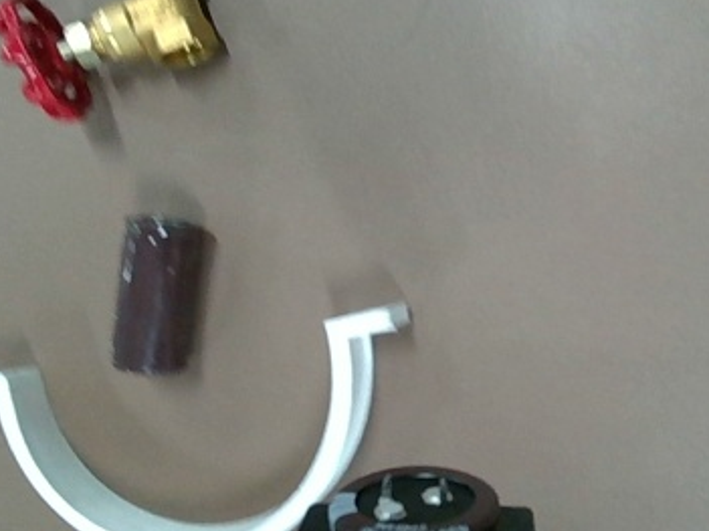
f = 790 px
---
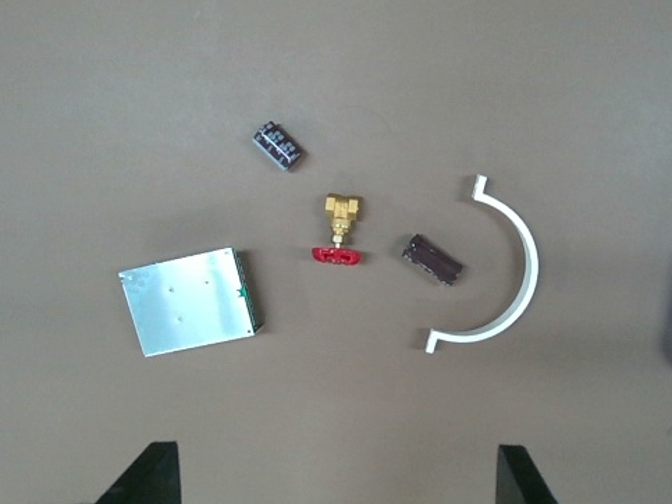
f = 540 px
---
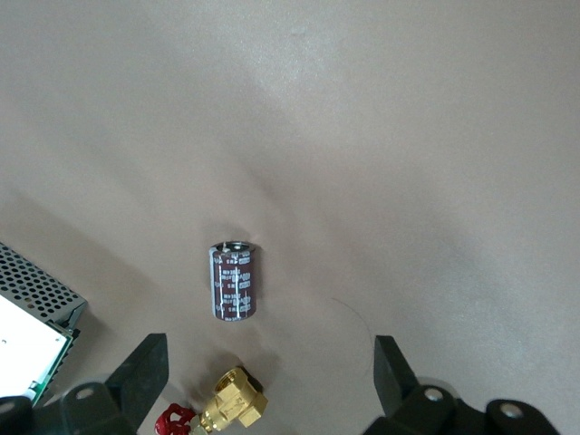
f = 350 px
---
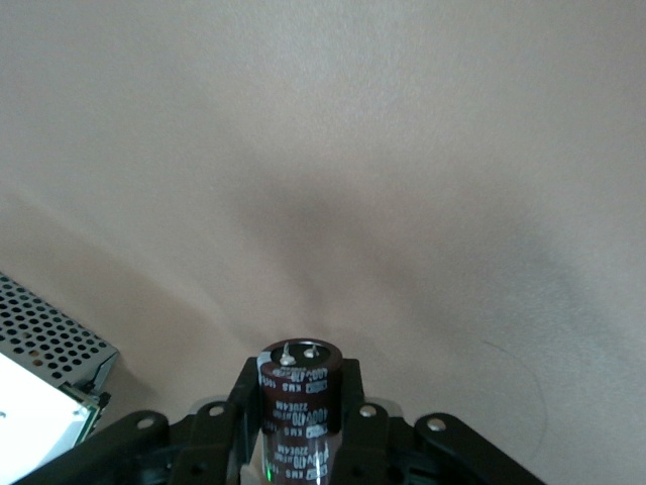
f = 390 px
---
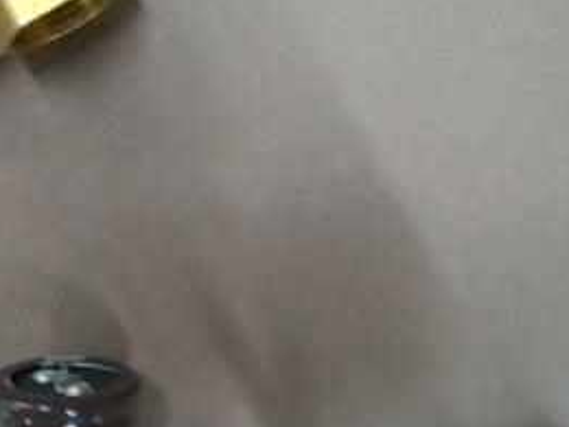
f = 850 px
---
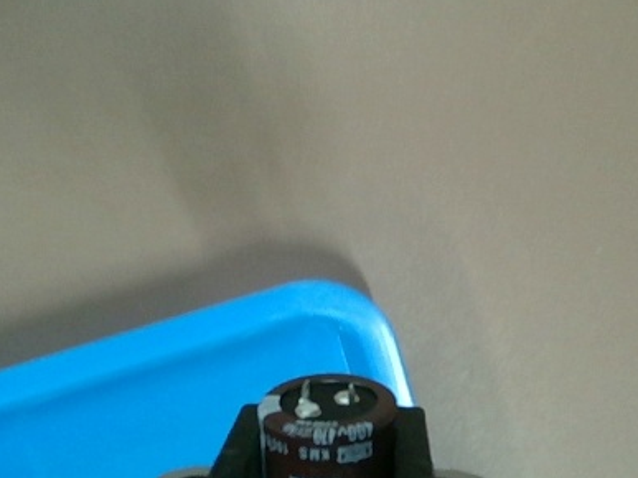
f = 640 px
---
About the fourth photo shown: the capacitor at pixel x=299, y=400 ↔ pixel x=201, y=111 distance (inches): 5
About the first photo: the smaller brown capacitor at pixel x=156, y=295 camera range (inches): 13
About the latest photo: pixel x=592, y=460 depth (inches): 12
